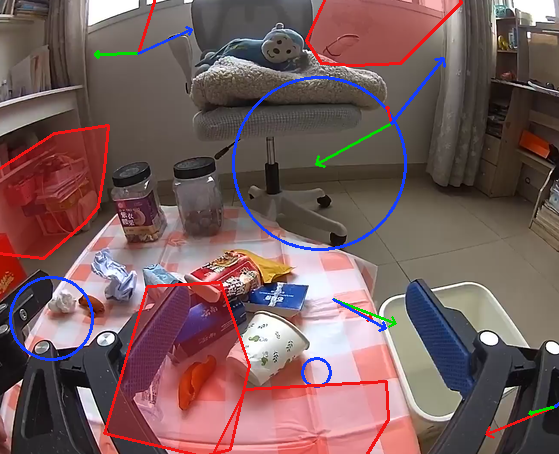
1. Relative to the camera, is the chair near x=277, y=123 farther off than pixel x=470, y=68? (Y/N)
N
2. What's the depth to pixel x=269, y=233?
I'd say 56.7 cm.
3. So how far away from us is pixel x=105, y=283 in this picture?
About 44.6 cm.
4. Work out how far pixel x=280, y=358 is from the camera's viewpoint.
28.2 cm from the camera.
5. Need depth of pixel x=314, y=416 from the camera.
That's 24.3 cm.
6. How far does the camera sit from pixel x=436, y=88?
It's roughly 123.9 cm from the lens.
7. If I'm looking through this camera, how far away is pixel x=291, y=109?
Pixel x=291, y=109 sits about 61.5 cm away.
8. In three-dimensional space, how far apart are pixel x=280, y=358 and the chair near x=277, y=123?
Around 51.5 cm.
